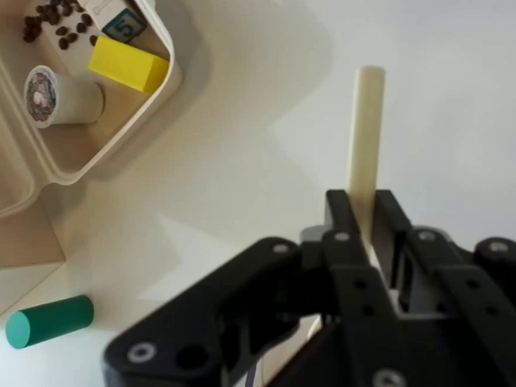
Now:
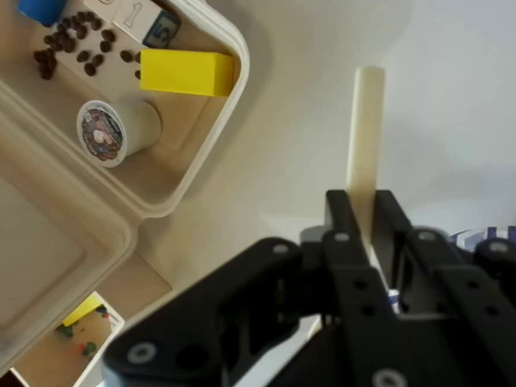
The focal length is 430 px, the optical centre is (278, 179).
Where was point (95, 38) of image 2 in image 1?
[75, 18]
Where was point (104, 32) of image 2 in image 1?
[83, 15]
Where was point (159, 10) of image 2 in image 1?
[124, 7]
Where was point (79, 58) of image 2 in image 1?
[58, 31]
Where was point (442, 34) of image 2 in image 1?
[349, 96]
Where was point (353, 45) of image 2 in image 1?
[276, 84]
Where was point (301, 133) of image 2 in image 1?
[212, 149]
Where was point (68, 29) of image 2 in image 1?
[58, 5]
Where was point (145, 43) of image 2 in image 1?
[104, 31]
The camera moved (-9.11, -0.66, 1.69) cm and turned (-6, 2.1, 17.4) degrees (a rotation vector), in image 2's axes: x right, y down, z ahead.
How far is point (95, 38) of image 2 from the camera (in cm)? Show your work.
In image 1: (75, 18)
Lens distortion: small
Without the rotation = (75, 18) rotated by (6, -2.1, -17.4) degrees = (-1, 37)
Parallax in x = -1 - 95 = -96 px
Pixels from centre = -1 - 278 = -279 px
Depth = (focal length * move right - pixels from centre * move ahead) / parallax = (430 * (-9.11) - (-279) * 1.69) / (-96) = (-3917.3 - (-471.51)) / (-96) = -3445.79 / (-96) = 35.9 cm
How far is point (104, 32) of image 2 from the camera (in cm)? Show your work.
In image 1: (83, 15)
Lens distortion: small
Without the rotation = (83, 15) rotated by (6, -2.1, -17.4) degrees = (6, 32)
Parallax in x = 6 - 104 = -98 px
Pixels from centre = 6 - 278 = -272 px
Depth = (focal length * move right - pixels from centre * move ahead) / parallax = (430 * (-9.11) - (-272) * 1.69) / (-98) = (-3917.3 - (-459.68)) / (-98) = -3457.62 / (-98) = 35.3 cm
